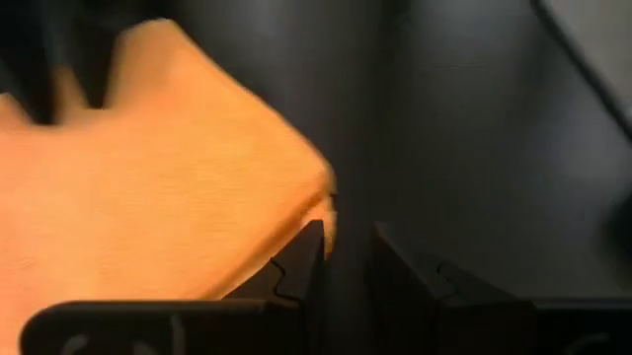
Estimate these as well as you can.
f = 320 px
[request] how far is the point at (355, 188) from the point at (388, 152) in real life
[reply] 2.5cm
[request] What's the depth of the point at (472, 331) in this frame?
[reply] 4.8cm
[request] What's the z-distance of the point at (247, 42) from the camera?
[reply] 18.2cm
